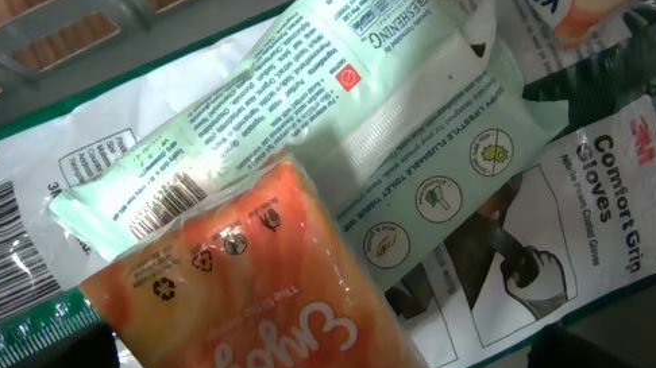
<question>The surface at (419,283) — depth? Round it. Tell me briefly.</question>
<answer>The camera sees the surface at (419,283) at a depth of 14 cm.</answer>
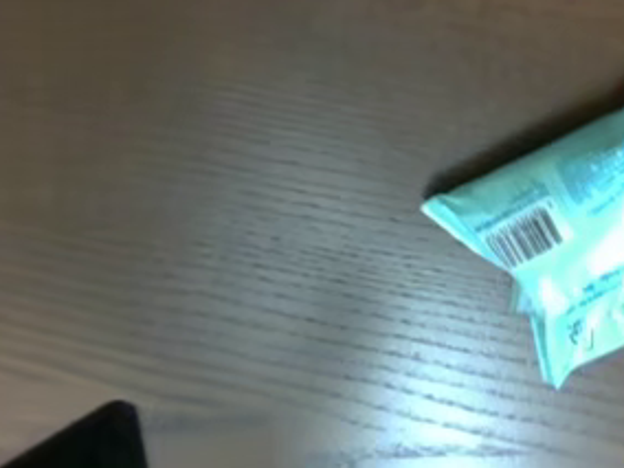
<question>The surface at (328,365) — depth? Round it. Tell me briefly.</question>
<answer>The camera sees the surface at (328,365) at a depth of 28 cm.</answer>
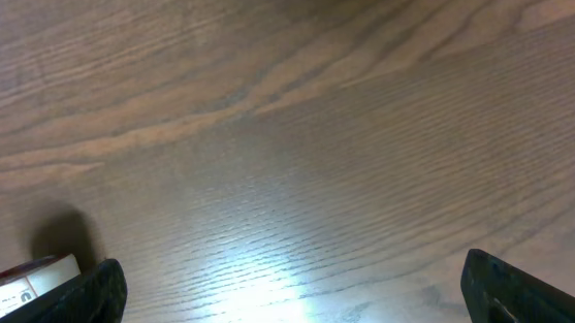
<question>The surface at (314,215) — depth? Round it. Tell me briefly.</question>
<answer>The camera sees the surface at (314,215) at a depth of 28 cm.</answer>
